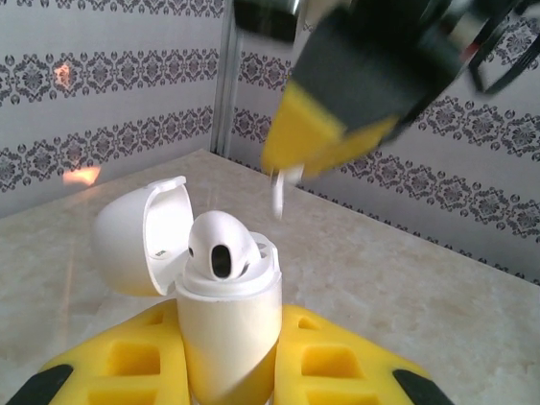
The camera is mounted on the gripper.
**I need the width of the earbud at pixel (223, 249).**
1.4 cm

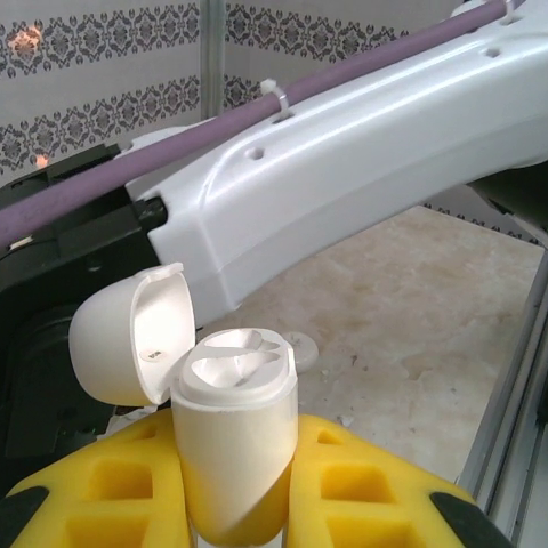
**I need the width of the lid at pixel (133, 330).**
2.1 cm

